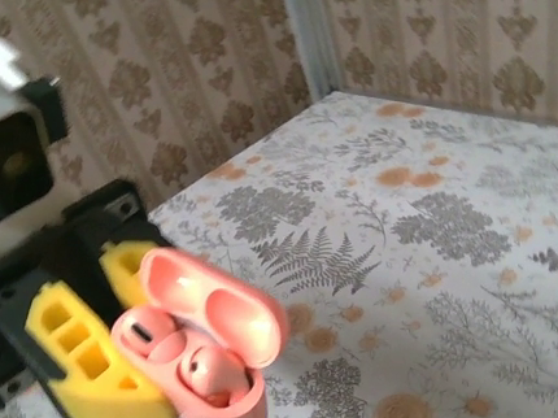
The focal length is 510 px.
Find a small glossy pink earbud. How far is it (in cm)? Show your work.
Location: (216, 377)
Opposite edges: (195, 353), (239, 397)
Apparent size = √((239 - 195)² + (397 - 353)²) = 62 px
Real size ≈ 1.8 cm
Distance from the camera = focal length · real size / apparent size = 510 · 1.8 / 62 = 14.8 cm
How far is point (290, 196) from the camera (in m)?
0.66
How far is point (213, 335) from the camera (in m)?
0.16
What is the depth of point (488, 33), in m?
0.62
